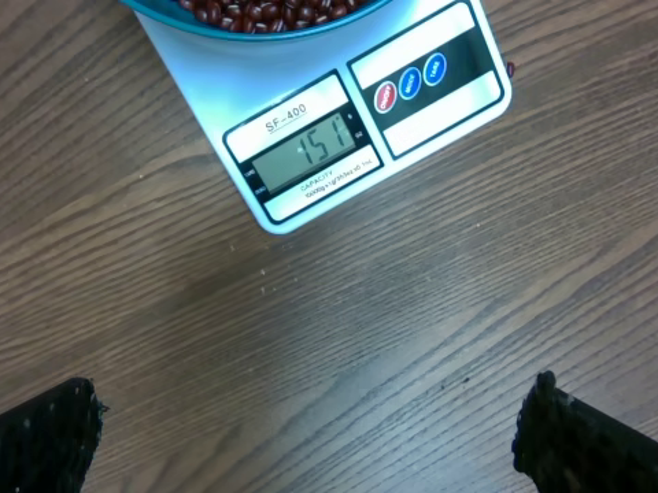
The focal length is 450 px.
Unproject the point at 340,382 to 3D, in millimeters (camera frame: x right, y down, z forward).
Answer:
(7, 85, 277)

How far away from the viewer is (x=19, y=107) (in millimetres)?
240

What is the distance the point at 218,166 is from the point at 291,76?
6.5 cm

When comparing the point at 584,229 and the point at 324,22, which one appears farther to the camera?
the point at 584,229

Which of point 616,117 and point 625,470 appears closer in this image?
point 625,470

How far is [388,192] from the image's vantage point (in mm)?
258

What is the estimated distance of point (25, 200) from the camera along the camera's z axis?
0.25 m

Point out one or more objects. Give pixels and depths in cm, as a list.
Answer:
- scale (427, 117): 23.6 cm

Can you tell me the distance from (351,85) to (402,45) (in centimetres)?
3.2

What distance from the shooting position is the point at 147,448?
27.8 centimetres

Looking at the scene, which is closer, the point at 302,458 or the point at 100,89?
the point at 100,89

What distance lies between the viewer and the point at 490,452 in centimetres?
29.1

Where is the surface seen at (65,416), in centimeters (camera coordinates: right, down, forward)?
(-5.0, 3.2, 8.2)

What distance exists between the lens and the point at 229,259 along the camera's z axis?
10.24 inches

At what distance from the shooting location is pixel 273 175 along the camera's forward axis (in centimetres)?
23.7

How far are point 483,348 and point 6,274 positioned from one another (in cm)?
29.0

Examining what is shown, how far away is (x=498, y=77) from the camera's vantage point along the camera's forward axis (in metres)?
0.23

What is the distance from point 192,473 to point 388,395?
0.14m
